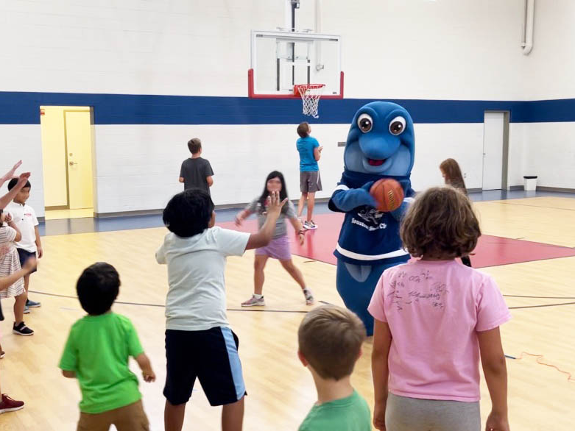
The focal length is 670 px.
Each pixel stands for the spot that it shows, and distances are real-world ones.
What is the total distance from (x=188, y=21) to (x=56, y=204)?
5.15m

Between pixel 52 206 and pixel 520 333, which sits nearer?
pixel 520 333

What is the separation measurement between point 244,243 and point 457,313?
1199mm

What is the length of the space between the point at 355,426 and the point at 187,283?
4.59ft

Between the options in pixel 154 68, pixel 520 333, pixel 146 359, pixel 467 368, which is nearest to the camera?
pixel 467 368

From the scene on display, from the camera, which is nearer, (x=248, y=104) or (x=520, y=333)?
(x=520, y=333)

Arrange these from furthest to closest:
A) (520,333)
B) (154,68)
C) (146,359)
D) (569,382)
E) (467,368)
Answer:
(154,68) → (520,333) → (569,382) → (146,359) → (467,368)

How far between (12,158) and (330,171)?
7.19 metres

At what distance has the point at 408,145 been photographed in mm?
5559

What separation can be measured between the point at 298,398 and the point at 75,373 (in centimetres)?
189

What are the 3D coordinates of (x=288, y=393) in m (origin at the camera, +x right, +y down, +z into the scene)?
(0.01, 1.20, 4.49)

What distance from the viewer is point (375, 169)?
215 inches

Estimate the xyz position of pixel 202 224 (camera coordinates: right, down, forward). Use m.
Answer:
(-0.40, 0.04, 3.15)

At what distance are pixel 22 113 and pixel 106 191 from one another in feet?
7.26

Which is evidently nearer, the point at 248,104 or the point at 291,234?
the point at 291,234

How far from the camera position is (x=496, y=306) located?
2.24m

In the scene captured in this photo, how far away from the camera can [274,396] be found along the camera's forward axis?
4.46 metres

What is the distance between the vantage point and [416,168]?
17.5 metres

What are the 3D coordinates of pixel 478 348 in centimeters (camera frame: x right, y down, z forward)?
(67, 47, 232)

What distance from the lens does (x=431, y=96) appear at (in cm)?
1749

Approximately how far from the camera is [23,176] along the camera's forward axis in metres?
4.72

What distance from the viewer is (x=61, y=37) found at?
42.2 feet

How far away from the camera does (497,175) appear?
63.1ft
